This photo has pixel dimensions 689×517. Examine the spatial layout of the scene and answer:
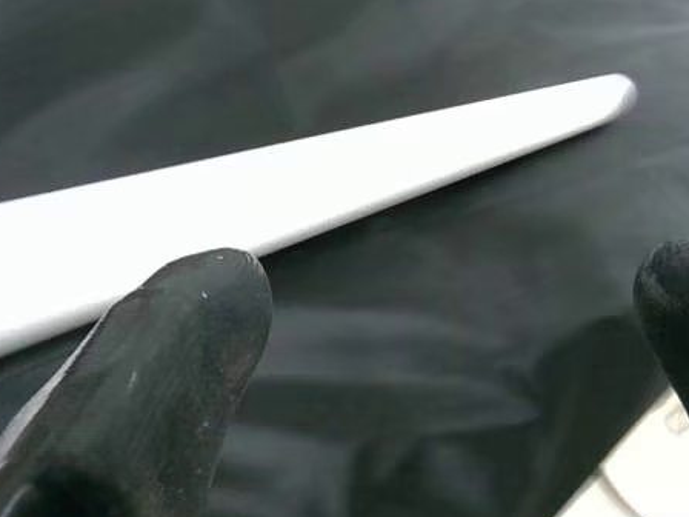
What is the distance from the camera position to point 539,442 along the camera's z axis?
7.64 inches

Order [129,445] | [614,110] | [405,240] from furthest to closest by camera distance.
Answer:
[614,110] → [405,240] → [129,445]

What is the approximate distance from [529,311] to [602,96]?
149 mm

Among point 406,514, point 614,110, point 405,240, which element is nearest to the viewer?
point 406,514

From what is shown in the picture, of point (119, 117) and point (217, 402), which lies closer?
point (217, 402)

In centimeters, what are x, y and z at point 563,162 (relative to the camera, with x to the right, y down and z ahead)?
(10.1, -4.4, 27.7)

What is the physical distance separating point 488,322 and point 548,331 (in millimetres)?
24

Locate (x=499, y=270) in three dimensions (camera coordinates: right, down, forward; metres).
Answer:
(0.055, 0.004, 0.217)

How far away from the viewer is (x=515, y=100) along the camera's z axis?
0.872ft

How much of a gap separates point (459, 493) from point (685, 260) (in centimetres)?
11.4

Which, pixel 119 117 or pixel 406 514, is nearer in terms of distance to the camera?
pixel 406 514

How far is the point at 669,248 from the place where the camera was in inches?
3.50

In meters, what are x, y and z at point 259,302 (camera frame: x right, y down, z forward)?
(-0.013, 0.007, 0.095)

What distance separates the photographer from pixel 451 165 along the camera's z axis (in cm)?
22.8

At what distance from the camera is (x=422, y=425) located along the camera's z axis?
6.97 inches

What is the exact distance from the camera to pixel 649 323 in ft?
0.30

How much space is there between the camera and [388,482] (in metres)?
0.17

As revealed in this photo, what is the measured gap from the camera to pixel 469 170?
0.769 ft

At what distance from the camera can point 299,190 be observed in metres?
0.19

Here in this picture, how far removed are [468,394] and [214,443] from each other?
0.12 meters

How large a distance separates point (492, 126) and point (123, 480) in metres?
0.21

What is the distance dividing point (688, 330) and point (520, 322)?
0.13m

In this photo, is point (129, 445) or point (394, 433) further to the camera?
point (394, 433)
